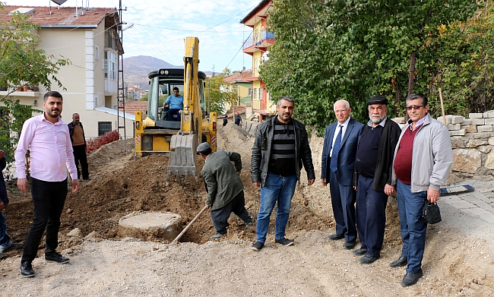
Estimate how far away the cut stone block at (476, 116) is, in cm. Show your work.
Endpoints: (468, 115), (483, 115)
True size ≈ 27.1 cm
Size in pixels = 483 − 468 = 15 px
Focal length ≈ 430 px
Distance from the camera = focal length × true size / size in pixels = 430 × 27.1 / 15 = 776.9 cm
